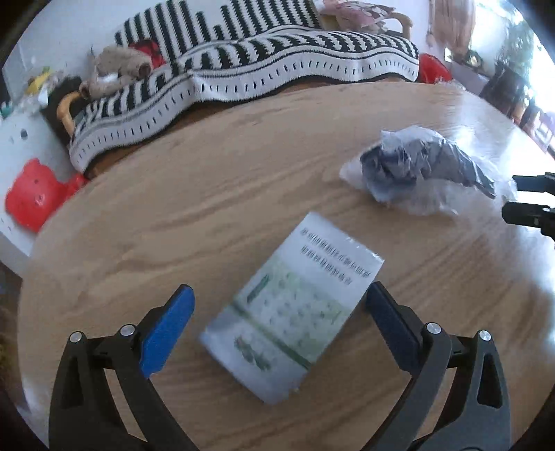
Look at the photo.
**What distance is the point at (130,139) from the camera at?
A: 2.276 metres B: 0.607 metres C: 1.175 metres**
B

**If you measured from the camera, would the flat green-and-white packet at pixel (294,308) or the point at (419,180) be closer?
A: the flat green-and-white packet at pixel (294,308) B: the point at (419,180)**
A

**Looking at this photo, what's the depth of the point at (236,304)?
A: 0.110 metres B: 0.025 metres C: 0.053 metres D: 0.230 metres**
A

